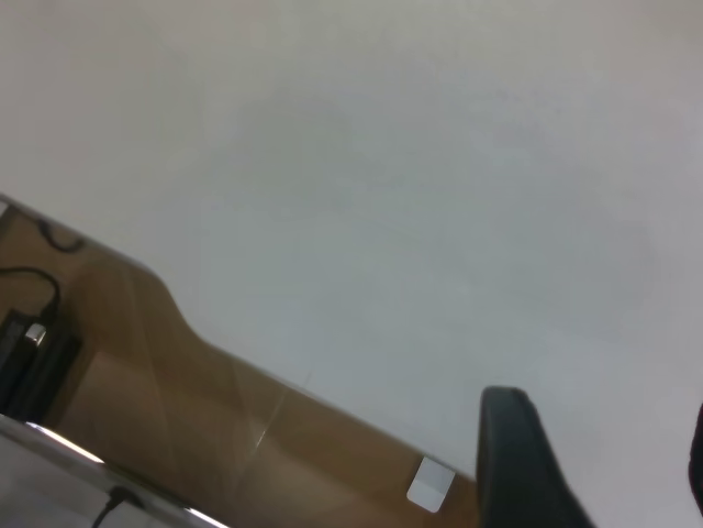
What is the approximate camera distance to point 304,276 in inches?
16.50

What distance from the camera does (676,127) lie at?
1.501ft

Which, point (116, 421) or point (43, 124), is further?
point (116, 421)

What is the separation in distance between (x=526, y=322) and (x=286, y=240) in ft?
0.52

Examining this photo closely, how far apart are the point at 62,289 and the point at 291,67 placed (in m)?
1.03

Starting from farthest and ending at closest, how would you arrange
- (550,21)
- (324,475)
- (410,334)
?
(324,475) > (550,21) > (410,334)

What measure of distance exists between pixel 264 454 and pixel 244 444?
0.04m

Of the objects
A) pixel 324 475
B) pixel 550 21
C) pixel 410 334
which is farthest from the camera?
pixel 324 475

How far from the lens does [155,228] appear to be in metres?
0.43

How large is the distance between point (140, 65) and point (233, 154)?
9.4 centimetres

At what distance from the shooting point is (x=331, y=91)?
0.46 meters

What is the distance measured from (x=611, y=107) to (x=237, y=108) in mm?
255

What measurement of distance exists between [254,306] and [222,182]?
87mm

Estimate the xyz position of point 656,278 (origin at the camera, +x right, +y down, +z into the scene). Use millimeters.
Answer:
(196, 6, 425)

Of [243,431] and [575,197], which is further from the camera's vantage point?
[243,431]

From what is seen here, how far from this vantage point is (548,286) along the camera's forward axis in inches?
16.59

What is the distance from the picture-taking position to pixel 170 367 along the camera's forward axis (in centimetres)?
129.5

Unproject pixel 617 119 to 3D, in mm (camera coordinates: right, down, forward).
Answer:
(185, -102, 458)

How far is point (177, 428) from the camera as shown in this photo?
1266 millimetres

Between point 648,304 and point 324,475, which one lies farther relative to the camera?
point 324,475

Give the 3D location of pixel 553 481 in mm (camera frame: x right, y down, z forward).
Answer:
(29, 29, 93)

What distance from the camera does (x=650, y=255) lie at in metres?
0.43

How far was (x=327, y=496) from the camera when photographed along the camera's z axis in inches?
48.34
